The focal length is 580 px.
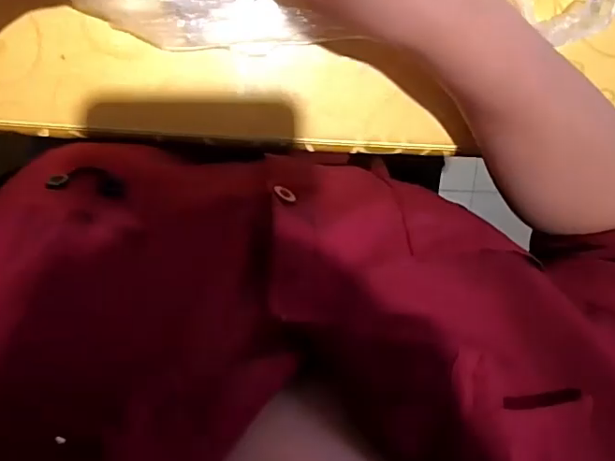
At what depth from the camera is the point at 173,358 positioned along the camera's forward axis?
0.190 m

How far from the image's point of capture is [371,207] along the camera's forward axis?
0.288m

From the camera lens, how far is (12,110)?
0.297 meters

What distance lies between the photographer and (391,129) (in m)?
0.342

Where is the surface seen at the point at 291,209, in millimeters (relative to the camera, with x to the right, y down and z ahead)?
(-8, -10, 269)

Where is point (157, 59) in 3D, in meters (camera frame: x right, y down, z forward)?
(-0.085, -0.096, 0.307)

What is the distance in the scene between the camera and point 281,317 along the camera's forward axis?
0.226m

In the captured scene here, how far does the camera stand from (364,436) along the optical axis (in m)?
0.202

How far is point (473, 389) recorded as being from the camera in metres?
0.201

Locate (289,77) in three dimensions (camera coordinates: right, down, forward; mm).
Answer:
(-10, -88, 324)

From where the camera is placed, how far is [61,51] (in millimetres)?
294

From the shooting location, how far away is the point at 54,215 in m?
0.231
